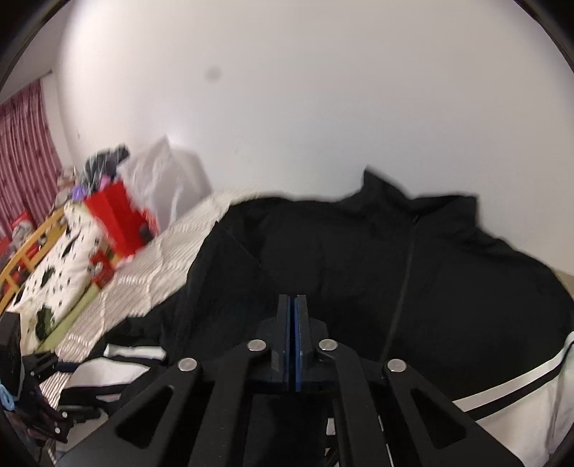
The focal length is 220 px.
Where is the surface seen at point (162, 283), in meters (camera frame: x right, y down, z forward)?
(-0.187, 0.056, 0.272)

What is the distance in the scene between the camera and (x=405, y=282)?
0.741 ft

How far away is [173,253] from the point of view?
1.057ft

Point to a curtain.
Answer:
(22, 151)

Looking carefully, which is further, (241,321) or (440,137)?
(440,137)

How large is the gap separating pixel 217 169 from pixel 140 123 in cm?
36.5

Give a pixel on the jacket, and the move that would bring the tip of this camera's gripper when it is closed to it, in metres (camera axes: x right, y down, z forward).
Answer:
(395, 273), offset (0.115, -0.002, 0.108)

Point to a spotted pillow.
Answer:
(54, 262)

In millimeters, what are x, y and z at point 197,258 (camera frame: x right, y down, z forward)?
(-122, 19, 262)

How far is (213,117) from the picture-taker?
1.431 ft

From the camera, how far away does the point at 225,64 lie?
13.32 inches

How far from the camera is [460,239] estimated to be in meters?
0.249

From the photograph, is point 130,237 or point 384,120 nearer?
point 384,120

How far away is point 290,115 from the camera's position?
1.238 feet

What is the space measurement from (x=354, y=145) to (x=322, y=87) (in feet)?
0.401

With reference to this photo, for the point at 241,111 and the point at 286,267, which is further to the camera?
the point at 241,111

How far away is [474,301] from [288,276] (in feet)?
0.722

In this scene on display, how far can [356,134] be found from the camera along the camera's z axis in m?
0.351

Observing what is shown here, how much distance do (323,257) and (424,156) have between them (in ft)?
0.847

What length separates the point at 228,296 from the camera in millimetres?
230
